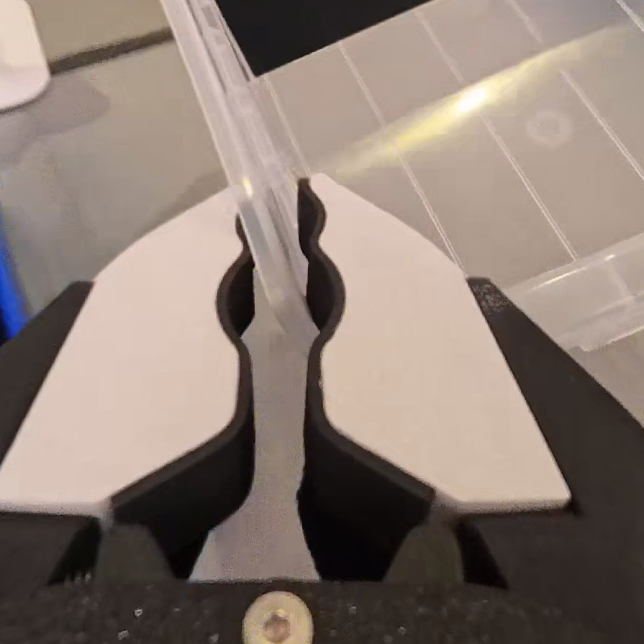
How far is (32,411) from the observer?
7.3 cm

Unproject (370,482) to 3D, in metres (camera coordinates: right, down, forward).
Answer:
(0.005, 0.018, 0.072)

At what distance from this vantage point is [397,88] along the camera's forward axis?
22.2 centimetres

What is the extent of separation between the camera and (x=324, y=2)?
8.00 inches

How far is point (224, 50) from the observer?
0.132 meters

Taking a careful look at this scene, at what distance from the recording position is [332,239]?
0.103 m

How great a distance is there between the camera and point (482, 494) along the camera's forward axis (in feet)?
0.225

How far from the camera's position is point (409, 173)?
0.707 feet

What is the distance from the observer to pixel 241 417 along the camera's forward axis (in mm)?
75

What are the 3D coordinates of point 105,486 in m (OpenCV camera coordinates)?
(-0.024, 0.017, 0.067)

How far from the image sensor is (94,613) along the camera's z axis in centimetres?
5.4

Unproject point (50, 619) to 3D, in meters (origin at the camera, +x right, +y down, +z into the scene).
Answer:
(-0.024, 0.025, 0.053)
